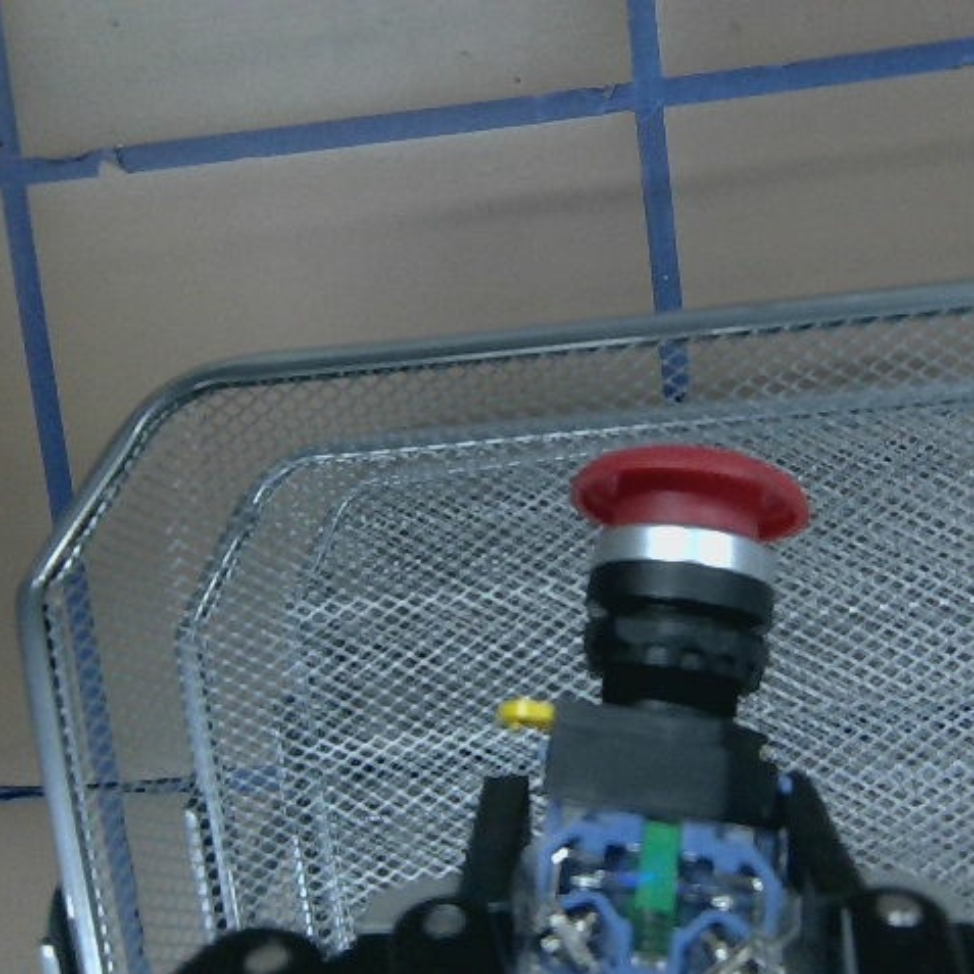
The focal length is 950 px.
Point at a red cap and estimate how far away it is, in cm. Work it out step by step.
Location: (729, 491)
Opposite edges: (577, 478), (807, 500)
Size in pixels = √((807 - 577)² + (500 - 478)²) = 231 px
Real size ≈ 3.6 cm
Distance from the camera = focal length × real size / size in pixels = 950 × 3.6 / 231 = 14.8 cm
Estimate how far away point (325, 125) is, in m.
0.345
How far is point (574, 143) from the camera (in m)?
0.340
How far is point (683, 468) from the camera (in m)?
0.143
